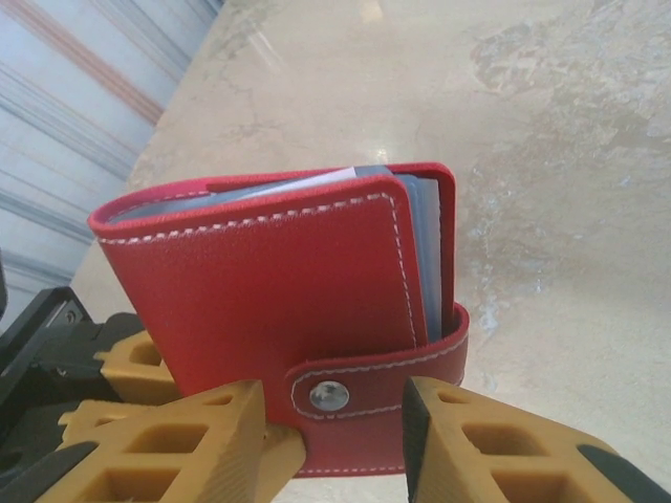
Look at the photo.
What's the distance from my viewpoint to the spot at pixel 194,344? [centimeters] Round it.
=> Approx. 10 cm.
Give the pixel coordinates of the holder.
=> 273,283
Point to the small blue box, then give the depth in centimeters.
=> I can't see the small blue box here.
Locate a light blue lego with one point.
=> I don't see any light blue lego in this image.
